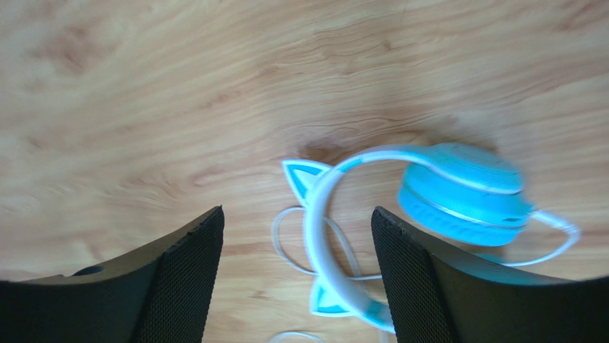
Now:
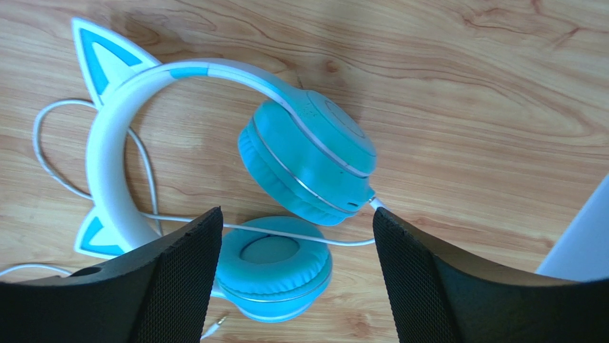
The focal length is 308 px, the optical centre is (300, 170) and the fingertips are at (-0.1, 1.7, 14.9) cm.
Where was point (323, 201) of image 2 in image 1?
[480, 223]
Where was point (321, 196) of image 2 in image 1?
[477, 219]
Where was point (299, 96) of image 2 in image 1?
[431, 151]
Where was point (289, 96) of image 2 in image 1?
[422, 154]
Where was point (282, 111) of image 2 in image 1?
[420, 167]
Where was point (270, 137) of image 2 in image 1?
[420, 189]
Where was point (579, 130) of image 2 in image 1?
out of view
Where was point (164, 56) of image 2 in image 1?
[333, 161]
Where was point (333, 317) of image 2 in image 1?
out of view
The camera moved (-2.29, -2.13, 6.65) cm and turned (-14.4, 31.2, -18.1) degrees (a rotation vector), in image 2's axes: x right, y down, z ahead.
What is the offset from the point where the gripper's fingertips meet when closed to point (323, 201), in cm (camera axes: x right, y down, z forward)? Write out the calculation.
Same point in image 1: (480, 223)
Lens distortion: small
Without the rotation = (480, 223) rotated by (14.4, -31.2, 18.1) degrees = (286, 164)
Shift in x = 286 − 323 = -37 px
Pixels from centre = 286 − 300 = -14 px
Depth = (focal length × move right − pixels from centre × move ahead) ÷ shift = (308 × (-2.29) − (-14) × 6.65) ÷ (-37) = (-705.32 − (-93.1)) ÷ (-37) = -612.22 ÷ (-37) = 16.5 cm
Right of the camera = (x − centre x) × depth ÷ focal length = (323 − 300) × 16.5 ÷ 308 = 1.2 cm
Down from the camera = (y − centre y) × depth ÷ focal length = (201 − 170) × 16.5 ÷ 308 = 1.7 cm
Offset = (right, down, depth) − fingertips = (1.2, 1.7, 16.5) − (-0.1, 1.7, 14.9) = (1.3, 0.0, 1.6) cm
Between the fingers? maybe
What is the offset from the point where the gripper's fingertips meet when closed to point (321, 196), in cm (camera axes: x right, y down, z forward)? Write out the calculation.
Same point in image 1: (477, 219)
Lens distortion: small
Without the rotation = (477, 219) rotated by (14.4, -31.2, 18.1) degrees = (285, 160)
Shift in x = 285 − 321 = -36 px
Pixels from centre = 285 − 300 = -15 px
Depth = (focal length × move right − pixels from centre × move ahead) ÷ shift = (308 × (-2.29) − (-15) × 6.65) ÷ (-36) = (-705.32 − (-99.75)) ÷ (-36) = -605.57 ÷ (-36) = 16.8 cm
Right of the camera = (x − centre x) × depth ÷ focal length = (321 − 300) × 16.8 ÷ 308 = 1.1 cm
Down from the camera = (y − centre y) × depth ÷ focal length = (196 − 170) × 16.8 ÷ 308 = 1.4 cm
Offset = (right, down, depth) − fingertips = (1.1, 1.4, 16.8) − (-0.1, 1.7, 14.9) = (1.2, -0.3, 1.9) cm
Between the fingers? maybe
